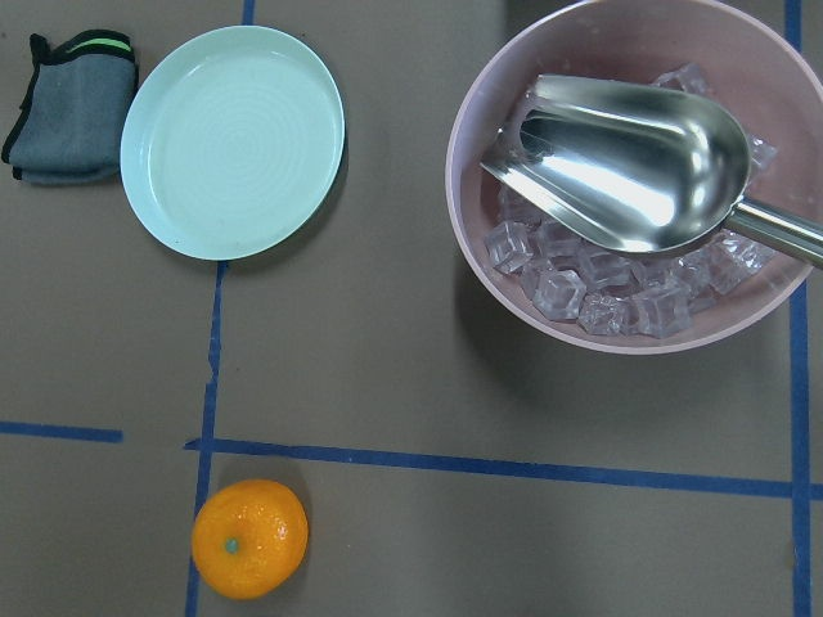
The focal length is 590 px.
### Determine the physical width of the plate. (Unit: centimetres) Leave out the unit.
18.3

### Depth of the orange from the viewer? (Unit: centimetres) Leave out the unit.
38.1

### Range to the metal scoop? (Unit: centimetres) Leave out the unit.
33.5

